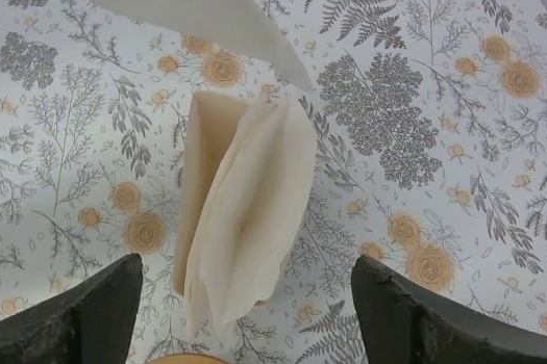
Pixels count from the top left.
Prompt: Teleop check — nudging the hand 2 centimetres forward, would it still be short of the cream paper located at x=209, y=7?
Response: Yes

